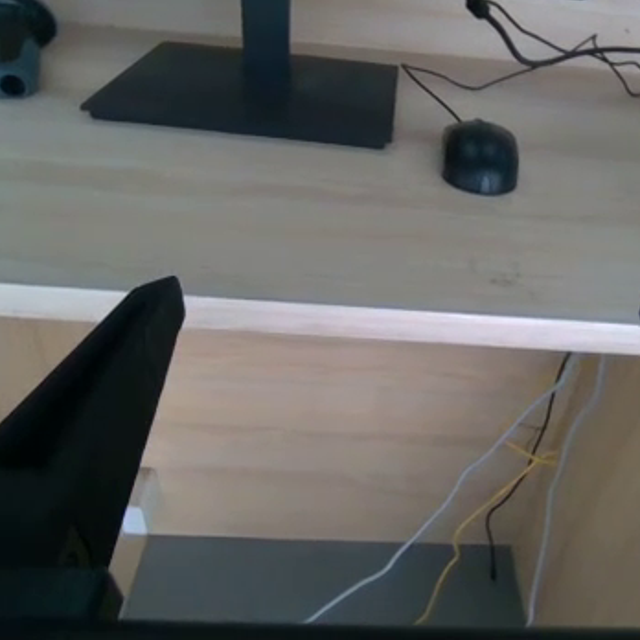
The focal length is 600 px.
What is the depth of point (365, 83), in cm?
51.8
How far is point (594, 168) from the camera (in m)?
0.444
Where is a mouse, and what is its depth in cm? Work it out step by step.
Pixel: (480, 155)
Opposite edges: (444, 157), (517, 157)
Apparent span = 517 − 444 = 73 px
True span ≈ 4.8 cm
Distance from the camera = focal length × true span ÷ apparent span = 600 × 4.8 ÷ 73 = 39.5 cm
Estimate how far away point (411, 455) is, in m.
1.029
